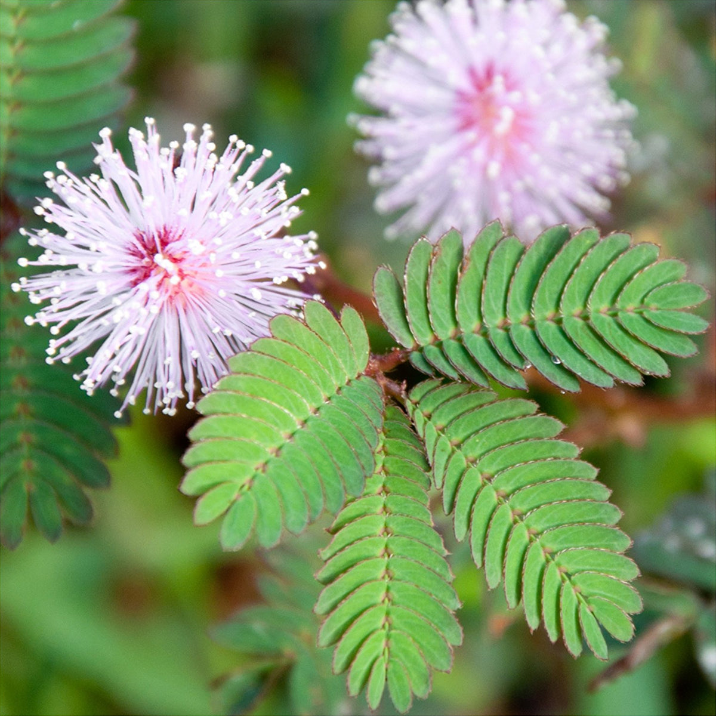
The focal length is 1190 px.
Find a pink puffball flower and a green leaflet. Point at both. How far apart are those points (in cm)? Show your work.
Pink puffball flower: pixel (164, 264), depth ≈ 7.6 cm
Green leaflet: pixel (540, 308), depth ≈ 7.8 cm
Offset in the image plane ≈ 2.4 cm
Depth offset = 7.8 - 7.6 = 0.2 cm
Straight-line distance = √(offset in the image plane² + depth offset²) = √(2.4² + 0.2²) = 2.4 cm
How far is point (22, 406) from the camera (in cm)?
8.4
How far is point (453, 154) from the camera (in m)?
0.101
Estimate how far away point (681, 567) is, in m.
0.104
